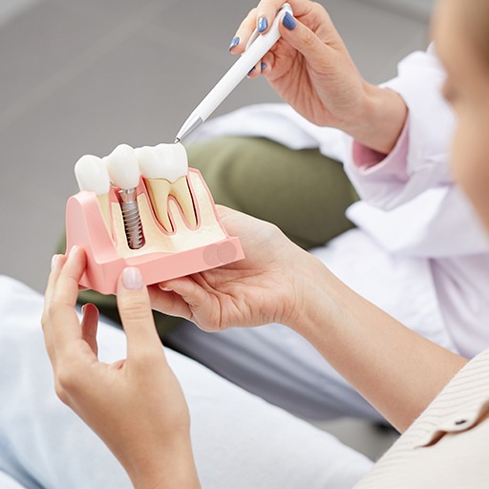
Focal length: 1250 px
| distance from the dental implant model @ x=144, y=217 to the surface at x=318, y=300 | 11.3 centimetres |
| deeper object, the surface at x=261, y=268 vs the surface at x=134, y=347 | The surface at x=261, y=268 |
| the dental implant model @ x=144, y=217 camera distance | 70.6 centimetres |
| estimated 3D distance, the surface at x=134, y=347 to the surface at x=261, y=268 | 13.6 centimetres |
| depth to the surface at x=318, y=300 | 73.1 centimetres |
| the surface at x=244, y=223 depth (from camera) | 73.0 centimetres |
